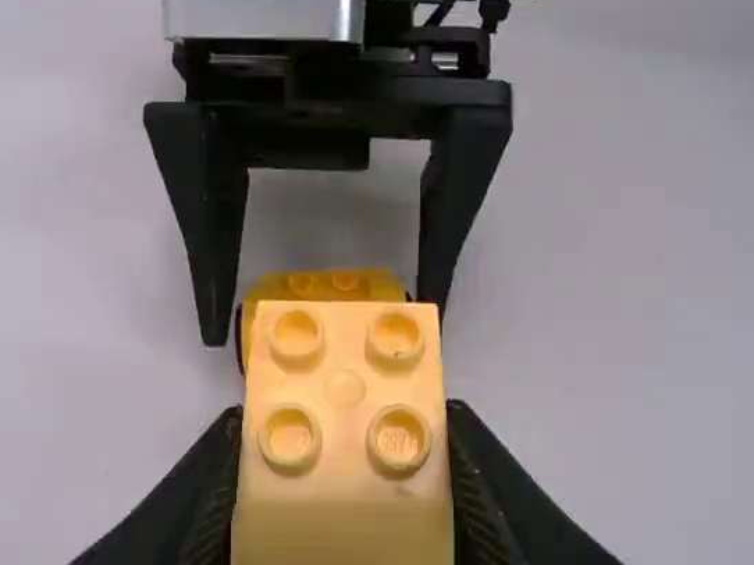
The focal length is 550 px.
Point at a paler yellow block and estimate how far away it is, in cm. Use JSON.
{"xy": [345, 525], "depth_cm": 7.8}
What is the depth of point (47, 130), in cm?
28.5
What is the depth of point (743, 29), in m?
0.334
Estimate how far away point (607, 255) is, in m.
0.230
